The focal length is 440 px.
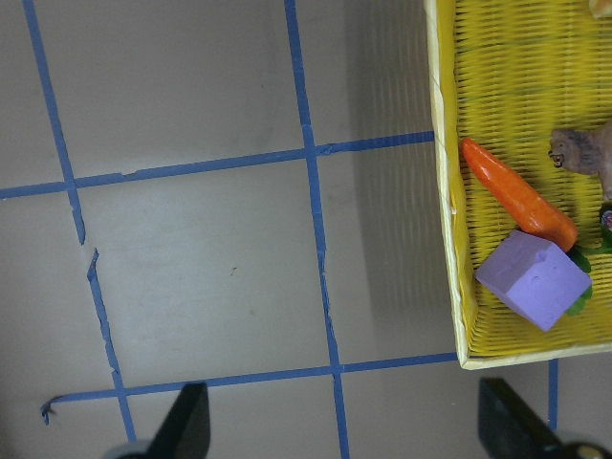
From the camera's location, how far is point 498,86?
0.406m

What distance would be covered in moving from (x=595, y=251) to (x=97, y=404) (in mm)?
555

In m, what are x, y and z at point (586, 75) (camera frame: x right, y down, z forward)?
(0.256, -0.143, 0.404)

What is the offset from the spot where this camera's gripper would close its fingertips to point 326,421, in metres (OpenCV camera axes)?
(0.009, 0.156, 0.339)

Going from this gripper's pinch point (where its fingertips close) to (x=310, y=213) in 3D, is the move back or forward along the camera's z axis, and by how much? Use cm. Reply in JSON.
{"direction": "forward", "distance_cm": 28.5}

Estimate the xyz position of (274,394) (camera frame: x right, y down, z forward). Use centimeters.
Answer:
(-3.6, 18.1, 49.3)

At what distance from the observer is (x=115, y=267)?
463 millimetres

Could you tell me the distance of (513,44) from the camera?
0.398 m

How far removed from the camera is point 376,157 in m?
0.431

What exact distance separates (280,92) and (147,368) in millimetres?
328

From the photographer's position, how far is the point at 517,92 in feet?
1.337

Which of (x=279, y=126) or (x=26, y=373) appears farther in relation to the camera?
(x=26, y=373)

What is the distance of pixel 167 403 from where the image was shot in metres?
0.499

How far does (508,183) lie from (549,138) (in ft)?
0.219

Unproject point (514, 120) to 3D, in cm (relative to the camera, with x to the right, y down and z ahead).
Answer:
(19.4, -10.3, 41.3)

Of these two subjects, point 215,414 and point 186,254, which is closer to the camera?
point 186,254

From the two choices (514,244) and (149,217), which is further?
(149,217)

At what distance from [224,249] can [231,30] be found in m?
0.209

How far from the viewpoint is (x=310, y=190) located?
440 mm

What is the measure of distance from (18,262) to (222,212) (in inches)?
8.83

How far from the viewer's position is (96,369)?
491 millimetres

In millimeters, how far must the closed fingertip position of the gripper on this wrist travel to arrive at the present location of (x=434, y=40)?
290

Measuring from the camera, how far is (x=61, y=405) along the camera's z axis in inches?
19.81

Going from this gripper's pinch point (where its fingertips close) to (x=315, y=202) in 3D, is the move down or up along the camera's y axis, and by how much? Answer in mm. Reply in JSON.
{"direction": "up", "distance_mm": 87}

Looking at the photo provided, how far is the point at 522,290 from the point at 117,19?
43.7cm
